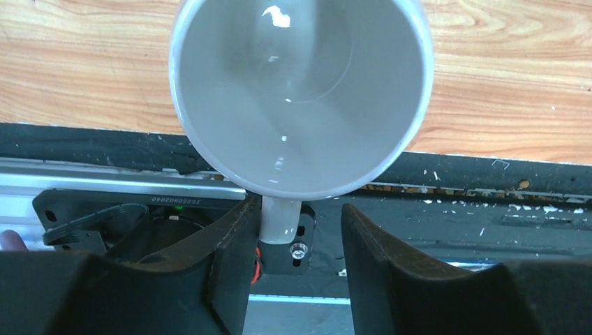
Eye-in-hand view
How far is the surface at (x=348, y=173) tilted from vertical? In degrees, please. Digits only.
5
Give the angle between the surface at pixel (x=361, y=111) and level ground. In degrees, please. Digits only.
85
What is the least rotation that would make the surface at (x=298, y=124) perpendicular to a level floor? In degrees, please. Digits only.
4
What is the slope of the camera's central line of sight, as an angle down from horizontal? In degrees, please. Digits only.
58
